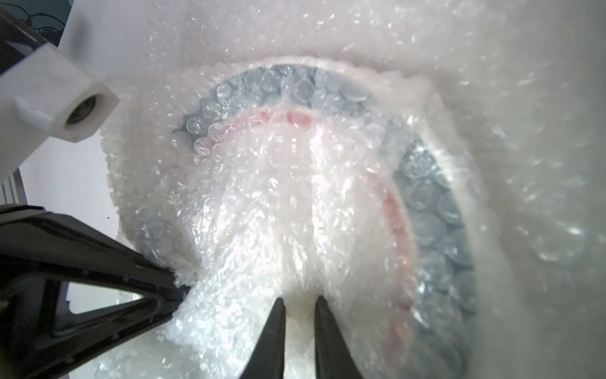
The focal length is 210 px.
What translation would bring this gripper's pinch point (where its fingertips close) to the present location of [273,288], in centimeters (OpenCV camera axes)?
(-1.3, -0.6, 0.5)

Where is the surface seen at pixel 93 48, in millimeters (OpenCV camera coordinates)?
(-228, -143, 233)

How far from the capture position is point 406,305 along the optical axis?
82 mm

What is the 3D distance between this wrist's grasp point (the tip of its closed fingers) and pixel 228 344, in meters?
0.046

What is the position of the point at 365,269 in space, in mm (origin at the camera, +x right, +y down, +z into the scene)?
(27, 32, 89)

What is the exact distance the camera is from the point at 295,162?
0.100 m

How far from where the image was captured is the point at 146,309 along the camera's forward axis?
10.8 cm

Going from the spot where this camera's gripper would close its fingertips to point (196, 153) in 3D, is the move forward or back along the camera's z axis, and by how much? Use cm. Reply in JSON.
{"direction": "forward", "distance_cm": 2.6}

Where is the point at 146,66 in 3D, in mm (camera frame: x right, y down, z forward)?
(-132, -97, 182)

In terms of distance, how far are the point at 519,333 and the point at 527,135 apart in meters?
0.062

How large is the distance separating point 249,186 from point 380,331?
0.082 metres

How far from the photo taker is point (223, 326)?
0.109m

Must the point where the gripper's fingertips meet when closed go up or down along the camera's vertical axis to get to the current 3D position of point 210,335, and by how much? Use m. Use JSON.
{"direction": "down", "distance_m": 0.022}

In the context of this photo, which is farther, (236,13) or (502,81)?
(236,13)

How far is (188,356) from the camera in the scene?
4.54 inches

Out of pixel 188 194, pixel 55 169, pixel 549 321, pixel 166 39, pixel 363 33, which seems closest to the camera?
pixel 549 321

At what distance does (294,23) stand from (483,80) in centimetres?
9.2

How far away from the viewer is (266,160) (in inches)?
4.14

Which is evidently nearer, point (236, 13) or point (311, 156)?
point (311, 156)

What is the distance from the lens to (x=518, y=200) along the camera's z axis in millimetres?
73

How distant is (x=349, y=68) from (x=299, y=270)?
0.281 ft

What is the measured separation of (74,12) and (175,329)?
0.377 meters

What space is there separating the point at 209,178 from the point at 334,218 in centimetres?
7.2

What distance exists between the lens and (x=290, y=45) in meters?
0.114

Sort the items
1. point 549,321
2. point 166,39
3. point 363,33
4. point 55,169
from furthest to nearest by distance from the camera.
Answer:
point 55,169 > point 166,39 > point 363,33 > point 549,321

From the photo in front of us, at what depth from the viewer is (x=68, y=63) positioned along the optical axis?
97mm
